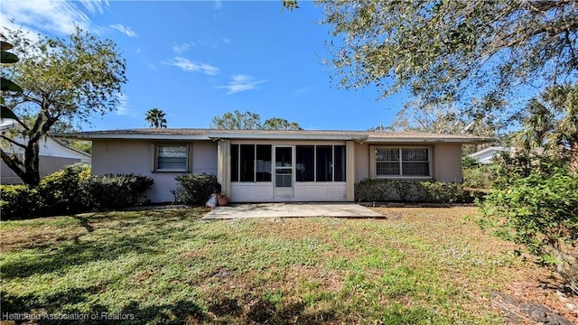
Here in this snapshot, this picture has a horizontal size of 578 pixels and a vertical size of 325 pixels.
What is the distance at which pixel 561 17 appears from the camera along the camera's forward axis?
4797 mm

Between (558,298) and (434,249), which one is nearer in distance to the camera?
(558,298)

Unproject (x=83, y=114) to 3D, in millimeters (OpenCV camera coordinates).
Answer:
(-9169, -2156, 10906)

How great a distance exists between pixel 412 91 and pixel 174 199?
968cm

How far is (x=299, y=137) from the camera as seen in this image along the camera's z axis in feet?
32.0

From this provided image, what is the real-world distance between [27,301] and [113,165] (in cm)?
845

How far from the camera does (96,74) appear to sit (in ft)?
33.3

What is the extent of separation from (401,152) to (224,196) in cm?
830

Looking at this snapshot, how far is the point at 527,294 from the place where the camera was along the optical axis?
138 inches

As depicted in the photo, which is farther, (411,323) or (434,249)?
(434,249)

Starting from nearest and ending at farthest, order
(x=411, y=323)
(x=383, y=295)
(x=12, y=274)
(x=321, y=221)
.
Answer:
(x=411, y=323)
(x=383, y=295)
(x=12, y=274)
(x=321, y=221)

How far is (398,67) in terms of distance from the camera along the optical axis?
4145 millimetres

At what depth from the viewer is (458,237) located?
5906mm

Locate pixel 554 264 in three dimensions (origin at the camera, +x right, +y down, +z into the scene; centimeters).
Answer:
(373, 143, 344)

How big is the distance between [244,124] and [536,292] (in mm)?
41087

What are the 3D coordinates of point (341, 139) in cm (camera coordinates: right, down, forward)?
(216, -94, 998)

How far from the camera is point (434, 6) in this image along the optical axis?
13.0 feet

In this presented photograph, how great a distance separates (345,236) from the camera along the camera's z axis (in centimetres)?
584

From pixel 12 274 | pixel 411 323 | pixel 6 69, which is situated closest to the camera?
pixel 411 323

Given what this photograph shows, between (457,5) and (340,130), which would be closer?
(457,5)

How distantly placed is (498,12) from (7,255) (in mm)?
10276

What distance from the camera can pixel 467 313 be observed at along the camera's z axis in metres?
3.08

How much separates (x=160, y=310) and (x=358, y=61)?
547 centimetres
